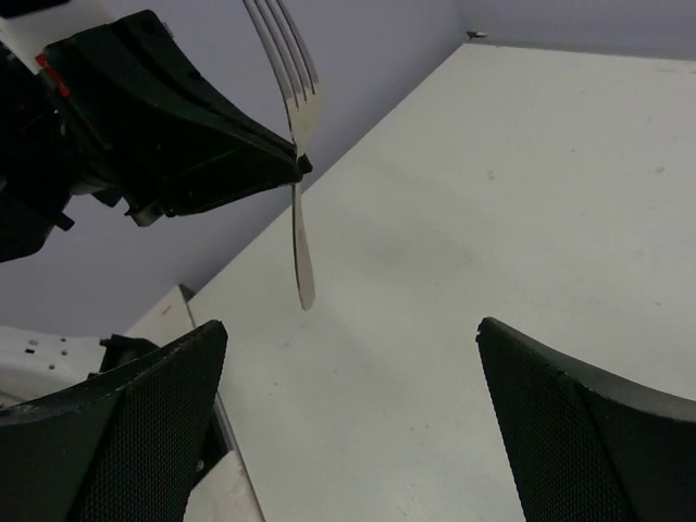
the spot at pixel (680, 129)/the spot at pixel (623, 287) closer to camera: The spot at pixel (623, 287).
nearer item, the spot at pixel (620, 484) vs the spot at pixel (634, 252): The spot at pixel (620, 484).
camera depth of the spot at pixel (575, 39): 63.4cm.
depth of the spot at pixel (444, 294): 47.9cm.
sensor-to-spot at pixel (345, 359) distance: 49.7cm.
